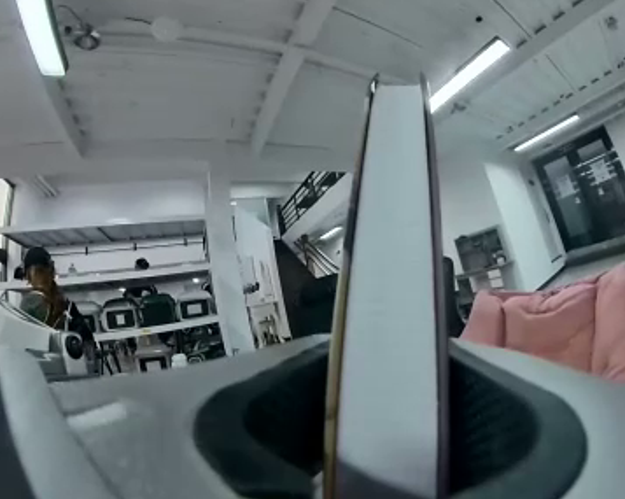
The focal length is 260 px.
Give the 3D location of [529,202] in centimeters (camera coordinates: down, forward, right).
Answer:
(-79.0, 374.3, 396.1)

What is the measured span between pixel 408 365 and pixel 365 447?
28 millimetres

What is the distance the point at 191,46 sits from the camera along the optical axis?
67.15 inches

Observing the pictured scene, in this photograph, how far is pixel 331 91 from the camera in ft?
8.064

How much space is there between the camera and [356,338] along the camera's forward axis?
8.3cm

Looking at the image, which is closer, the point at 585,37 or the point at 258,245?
the point at 585,37

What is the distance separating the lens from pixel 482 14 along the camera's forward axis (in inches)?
54.88

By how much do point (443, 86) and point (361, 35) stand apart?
0.853m

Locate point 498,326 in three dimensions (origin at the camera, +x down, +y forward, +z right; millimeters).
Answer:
(330, 857, 695)

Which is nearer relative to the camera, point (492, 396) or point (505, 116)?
point (492, 396)

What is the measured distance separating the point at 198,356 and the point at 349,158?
10.040ft

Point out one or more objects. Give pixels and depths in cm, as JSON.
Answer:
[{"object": "pink chair", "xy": [569, 317], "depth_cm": 58.8}]

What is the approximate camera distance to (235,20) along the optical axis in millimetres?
1552

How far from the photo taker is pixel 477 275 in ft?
11.610

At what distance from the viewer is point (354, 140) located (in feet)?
11.441

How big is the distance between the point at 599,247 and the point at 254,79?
6116 millimetres

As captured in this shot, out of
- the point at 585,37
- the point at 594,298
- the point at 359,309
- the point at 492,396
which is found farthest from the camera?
the point at 585,37

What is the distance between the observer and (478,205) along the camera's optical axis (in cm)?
368.0
